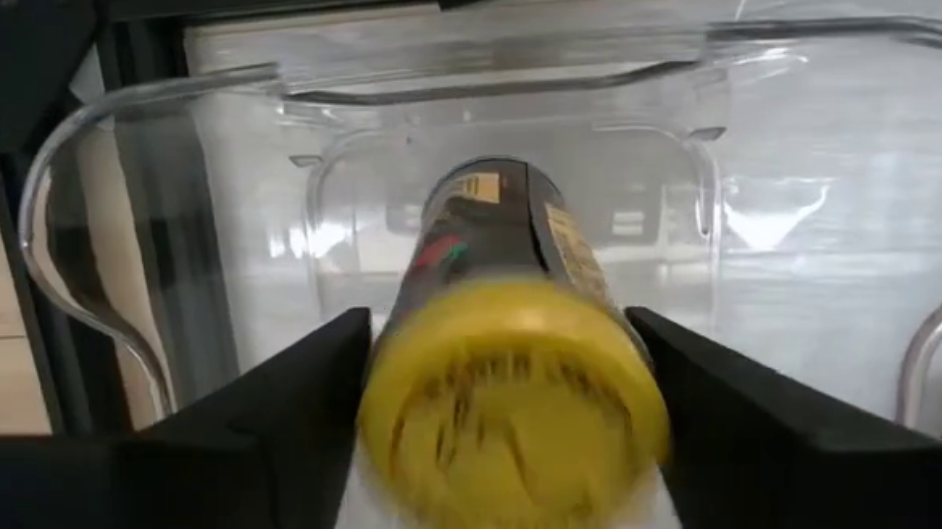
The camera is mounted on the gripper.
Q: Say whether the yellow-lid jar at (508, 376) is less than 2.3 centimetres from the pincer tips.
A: No
